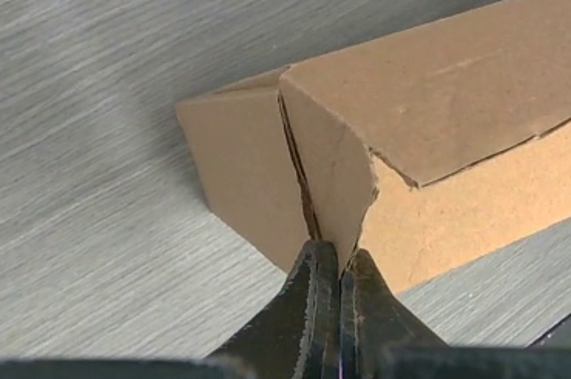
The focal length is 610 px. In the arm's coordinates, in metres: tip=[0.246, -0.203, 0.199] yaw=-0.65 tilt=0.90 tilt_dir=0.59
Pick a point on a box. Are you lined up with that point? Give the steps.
Box: pixel (428, 145)
Spot straight below the gripper: (266, 229)
Error right in the picture ≈ 0.017 m
Error up in the picture ≈ 0.028 m
Picture right, in the arm's axes = (cos(yaw), sin(yaw)) = (cos(-0.65), sin(-0.65)) = (0.796, -0.605)
Picture up, in the arm's axes = (-sin(yaw), cos(yaw)) = (0.605, 0.796)
Move = error right · picture right + error up · picture up = 0.017 · (0.796, -0.605) + 0.028 · (0.605, 0.796) = (0.030, 0.012) m
Target = tip + move = (0.246, -0.203) + (0.030, 0.012) = (0.276, -0.191) m
Distance to move = √(0.030² + 0.012²) = 0.032 m
Lined up (within 0.02 m)? 0.032 ≥ 0.02, so no
